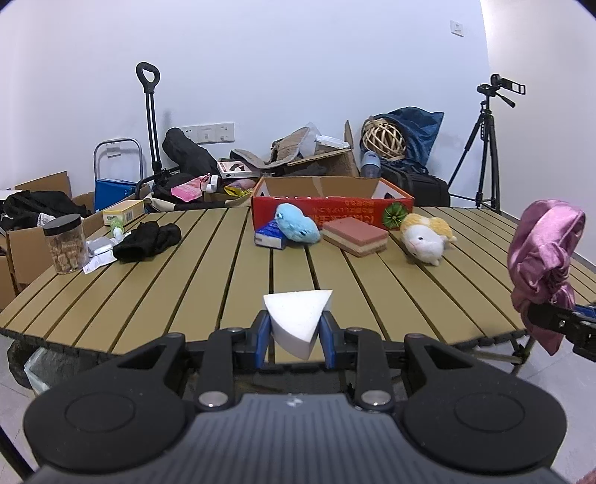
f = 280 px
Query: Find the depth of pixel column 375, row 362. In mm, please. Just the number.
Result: 76
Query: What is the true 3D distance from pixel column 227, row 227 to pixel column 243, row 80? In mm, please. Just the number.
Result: 883
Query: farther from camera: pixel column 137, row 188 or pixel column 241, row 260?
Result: pixel column 137, row 188
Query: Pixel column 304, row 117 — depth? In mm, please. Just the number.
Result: 1183
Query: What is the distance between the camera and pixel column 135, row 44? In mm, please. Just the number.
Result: 922
